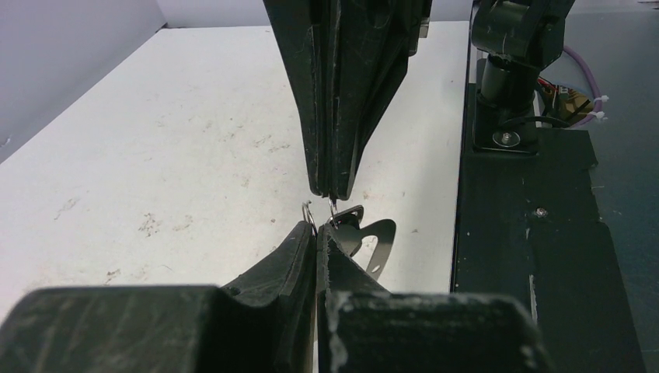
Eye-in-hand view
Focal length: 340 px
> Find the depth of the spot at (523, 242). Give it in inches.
12.6 in
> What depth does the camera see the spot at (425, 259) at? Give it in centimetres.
32.5 cm
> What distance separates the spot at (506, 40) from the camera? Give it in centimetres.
34.9 cm
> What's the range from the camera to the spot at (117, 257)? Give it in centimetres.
38.3 cm
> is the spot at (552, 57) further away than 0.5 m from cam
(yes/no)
no
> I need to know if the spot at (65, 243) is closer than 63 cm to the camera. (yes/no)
yes
